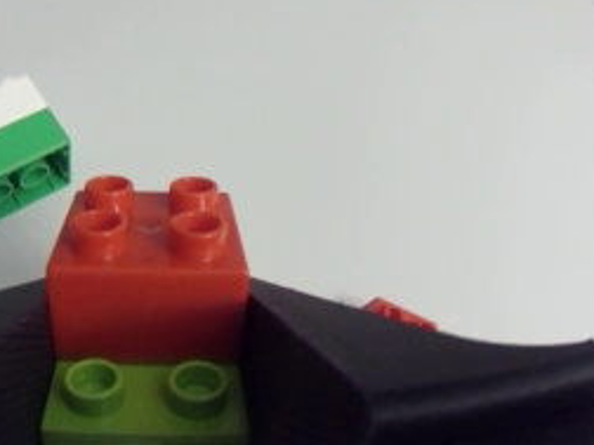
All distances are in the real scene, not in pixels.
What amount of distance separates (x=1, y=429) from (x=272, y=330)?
40mm

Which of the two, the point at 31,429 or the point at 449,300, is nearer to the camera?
the point at 31,429

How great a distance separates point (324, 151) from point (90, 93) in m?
0.116

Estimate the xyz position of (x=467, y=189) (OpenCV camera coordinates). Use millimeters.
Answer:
(95, -15, 287)

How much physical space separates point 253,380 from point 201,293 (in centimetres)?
1.7

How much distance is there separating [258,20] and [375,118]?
8.7 centimetres

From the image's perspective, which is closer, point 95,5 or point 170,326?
point 170,326

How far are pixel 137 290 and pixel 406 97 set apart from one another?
0.812 feet

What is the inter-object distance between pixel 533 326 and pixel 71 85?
0.862 feet

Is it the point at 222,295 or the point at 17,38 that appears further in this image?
the point at 17,38

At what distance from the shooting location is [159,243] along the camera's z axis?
96mm

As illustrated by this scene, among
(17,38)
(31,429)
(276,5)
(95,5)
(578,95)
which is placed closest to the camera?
(31,429)

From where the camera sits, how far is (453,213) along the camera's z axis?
27.5cm

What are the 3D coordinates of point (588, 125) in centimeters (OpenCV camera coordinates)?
(23.0, -6.3, 36.8)

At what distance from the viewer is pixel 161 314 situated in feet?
0.293

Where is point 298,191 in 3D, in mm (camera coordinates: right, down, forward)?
(1, -14, 246)

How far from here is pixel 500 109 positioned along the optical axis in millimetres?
332

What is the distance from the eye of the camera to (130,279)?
8.6 cm

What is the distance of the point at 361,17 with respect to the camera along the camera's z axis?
325mm

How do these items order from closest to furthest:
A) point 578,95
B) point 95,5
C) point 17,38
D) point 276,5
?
point 17,38 → point 95,5 → point 276,5 → point 578,95

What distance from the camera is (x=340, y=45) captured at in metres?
0.304

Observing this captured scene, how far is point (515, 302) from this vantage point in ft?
0.865

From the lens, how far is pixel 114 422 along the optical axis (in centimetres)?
8.2
